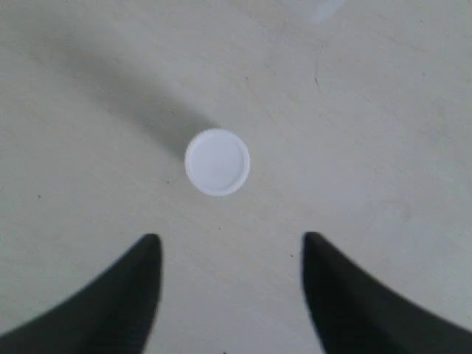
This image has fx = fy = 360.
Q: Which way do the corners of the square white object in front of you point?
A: It has no corners; it's round.
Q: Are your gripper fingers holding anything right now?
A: No, nothing is between them.
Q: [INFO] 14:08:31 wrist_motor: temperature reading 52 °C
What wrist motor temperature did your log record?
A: The log recorded a wrist motor temperature of 52 °C.
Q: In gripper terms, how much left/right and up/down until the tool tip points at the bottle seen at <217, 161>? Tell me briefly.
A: Jog 0.8 centimeters left and 0.3 centimeters up.
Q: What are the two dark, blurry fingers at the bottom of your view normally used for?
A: Gripping objects
